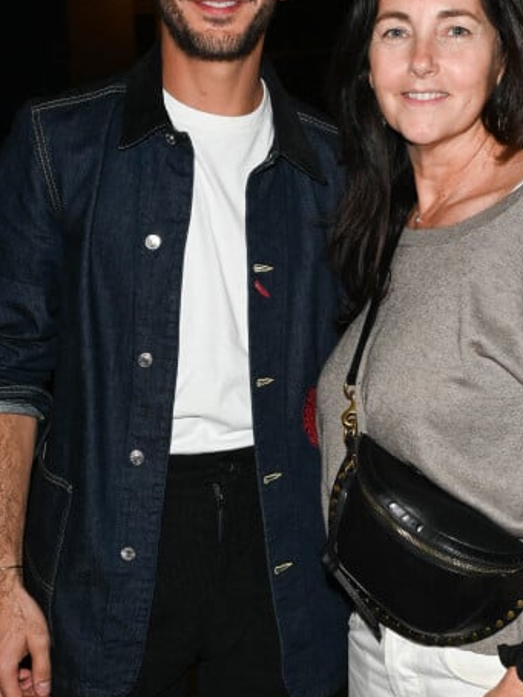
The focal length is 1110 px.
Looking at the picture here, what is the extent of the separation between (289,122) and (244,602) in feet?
2.18

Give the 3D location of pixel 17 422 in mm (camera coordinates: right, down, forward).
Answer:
(-324, 99, 1500)

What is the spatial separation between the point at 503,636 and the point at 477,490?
0.55ft

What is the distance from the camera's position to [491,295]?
1169 millimetres

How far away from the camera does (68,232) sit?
1.48 meters

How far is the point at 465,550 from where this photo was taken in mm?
1201

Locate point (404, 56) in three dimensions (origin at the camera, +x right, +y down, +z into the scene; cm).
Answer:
(17, -35, 131)

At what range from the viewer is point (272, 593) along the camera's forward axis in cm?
148

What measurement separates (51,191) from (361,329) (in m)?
0.45

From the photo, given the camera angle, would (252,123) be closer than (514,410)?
No

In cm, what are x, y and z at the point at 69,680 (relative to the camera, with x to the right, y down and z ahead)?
(-25, 43, 144)

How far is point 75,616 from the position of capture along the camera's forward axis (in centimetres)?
146

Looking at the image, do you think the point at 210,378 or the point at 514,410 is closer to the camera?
the point at 514,410

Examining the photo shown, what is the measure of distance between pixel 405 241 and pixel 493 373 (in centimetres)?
23

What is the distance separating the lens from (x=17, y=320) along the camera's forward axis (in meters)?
1.49

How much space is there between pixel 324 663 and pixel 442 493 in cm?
42

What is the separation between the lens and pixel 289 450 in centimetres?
149

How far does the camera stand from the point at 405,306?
1268 millimetres

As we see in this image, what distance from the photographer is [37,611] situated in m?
1.45

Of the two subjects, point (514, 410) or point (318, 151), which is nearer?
point (514, 410)

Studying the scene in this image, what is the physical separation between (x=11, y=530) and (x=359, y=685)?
1.61 ft
